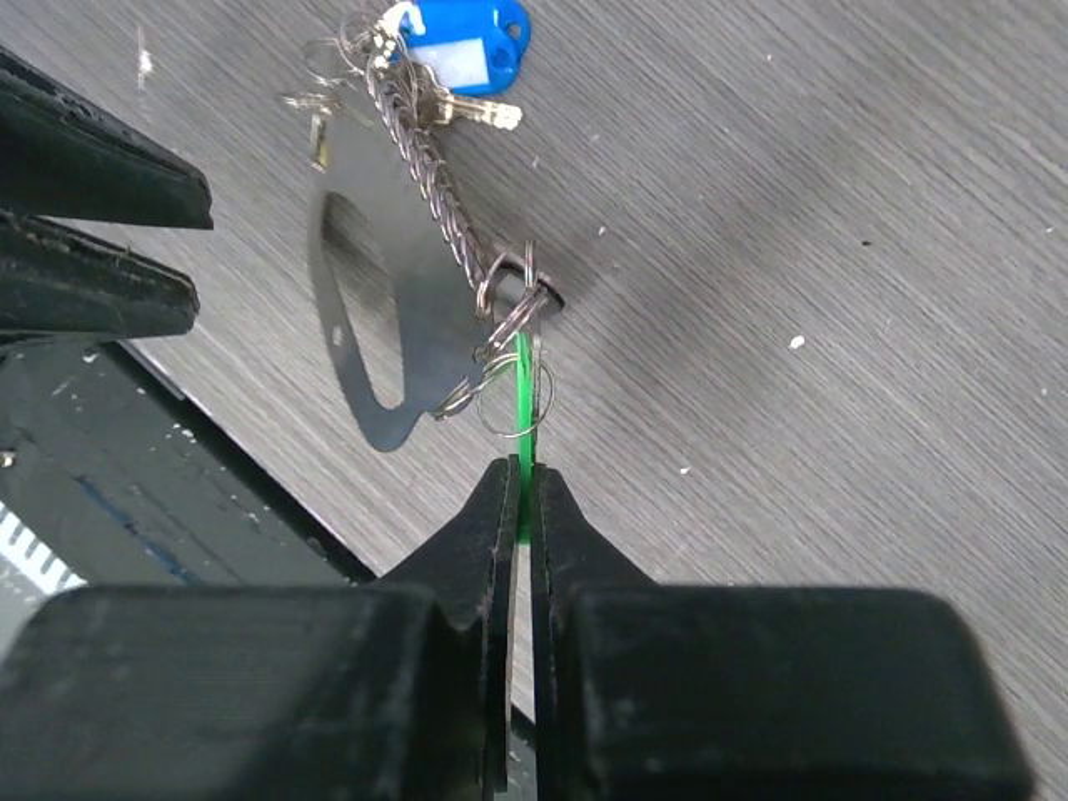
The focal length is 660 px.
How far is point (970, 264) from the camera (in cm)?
21.6
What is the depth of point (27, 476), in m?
0.309
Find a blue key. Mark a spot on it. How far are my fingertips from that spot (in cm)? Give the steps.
Where the fingertips would meet: at (524, 479), depth ~ 14.9 cm
Blue key: at (473, 42), depth ~ 22.9 cm
Forward = object depth - fingertip depth = 22.9 - 14.9 = 8.0 cm
Right of the fingertips ~ -2.0 cm
Down from the fingertips ~ -14.4 cm
Distance = sqrt(forward**2 + right**2 + down**2) = sqrt(8.0**2 + (-2.0)**2 + (-14.4)**2) = 16.6 cm
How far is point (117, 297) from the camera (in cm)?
12.0
